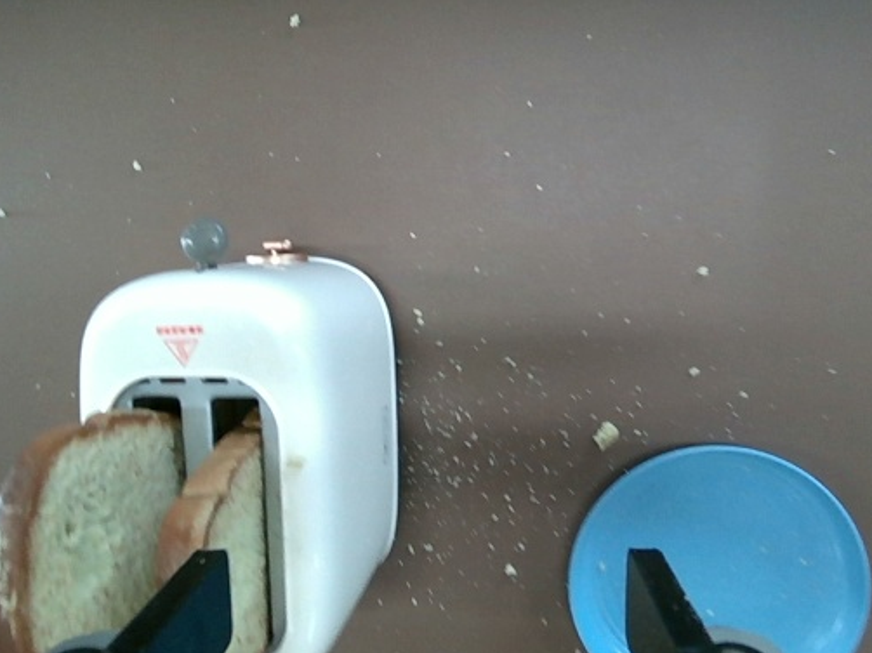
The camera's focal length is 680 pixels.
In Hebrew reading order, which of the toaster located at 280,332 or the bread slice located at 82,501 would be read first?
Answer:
the toaster
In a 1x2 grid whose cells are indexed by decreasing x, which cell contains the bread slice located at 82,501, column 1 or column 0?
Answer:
column 1
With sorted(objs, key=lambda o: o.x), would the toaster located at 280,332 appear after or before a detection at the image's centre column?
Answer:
before
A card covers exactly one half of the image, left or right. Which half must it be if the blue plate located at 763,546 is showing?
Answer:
left
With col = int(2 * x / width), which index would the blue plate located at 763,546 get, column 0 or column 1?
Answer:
column 1
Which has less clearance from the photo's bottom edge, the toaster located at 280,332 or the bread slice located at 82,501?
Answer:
the bread slice
